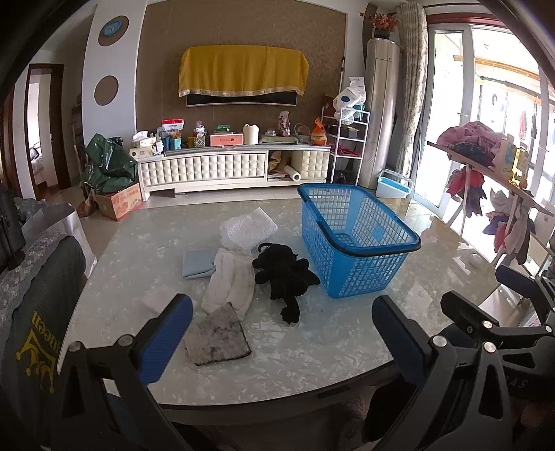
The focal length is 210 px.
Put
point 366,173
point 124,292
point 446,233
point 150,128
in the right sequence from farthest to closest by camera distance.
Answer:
1. point 366,173
2. point 150,128
3. point 446,233
4. point 124,292

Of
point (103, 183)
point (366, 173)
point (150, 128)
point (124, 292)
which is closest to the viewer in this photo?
point (124, 292)

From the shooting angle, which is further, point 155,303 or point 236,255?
point 236,255

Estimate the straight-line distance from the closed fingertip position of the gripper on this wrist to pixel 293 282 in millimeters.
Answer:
206

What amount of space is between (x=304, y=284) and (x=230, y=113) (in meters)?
1.771

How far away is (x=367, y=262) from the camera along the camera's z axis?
0.295 metres

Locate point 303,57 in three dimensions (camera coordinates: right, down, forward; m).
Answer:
(0.210, -1.570, 1.427)

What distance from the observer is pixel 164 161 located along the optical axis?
142.4 cm

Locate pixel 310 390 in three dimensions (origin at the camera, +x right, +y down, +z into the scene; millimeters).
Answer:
(40, 204, 217)

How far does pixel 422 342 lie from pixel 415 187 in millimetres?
2246

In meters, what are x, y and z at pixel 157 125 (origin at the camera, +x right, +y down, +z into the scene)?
(-1.100, -0.961, 1.501)

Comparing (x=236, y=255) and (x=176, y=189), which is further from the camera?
(x=176, y=189)

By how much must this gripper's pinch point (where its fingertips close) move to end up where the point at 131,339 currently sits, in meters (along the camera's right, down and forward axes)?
(-0.059, 0.008, -0.069)

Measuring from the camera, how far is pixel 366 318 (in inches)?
12.57

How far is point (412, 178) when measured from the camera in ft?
6.051

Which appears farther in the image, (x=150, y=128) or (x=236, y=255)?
(x=150, y=128)

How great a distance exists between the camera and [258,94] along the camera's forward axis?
155.5 centimetres

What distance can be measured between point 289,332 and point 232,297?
104mm

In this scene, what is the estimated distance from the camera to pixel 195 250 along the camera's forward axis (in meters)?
0.437

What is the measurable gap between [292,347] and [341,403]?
374 millimetres

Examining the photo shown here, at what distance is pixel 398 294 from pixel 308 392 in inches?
10.36

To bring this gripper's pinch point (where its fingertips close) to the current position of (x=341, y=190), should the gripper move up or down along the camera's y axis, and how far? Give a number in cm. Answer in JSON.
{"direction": "up", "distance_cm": 13.2}

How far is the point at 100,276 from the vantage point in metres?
0.329

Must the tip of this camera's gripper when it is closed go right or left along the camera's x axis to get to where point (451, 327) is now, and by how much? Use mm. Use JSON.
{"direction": "right", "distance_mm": 106}

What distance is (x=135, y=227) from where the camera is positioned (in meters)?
0.497

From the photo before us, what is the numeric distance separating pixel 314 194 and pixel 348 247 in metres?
0.219

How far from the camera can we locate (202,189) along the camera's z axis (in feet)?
5.415
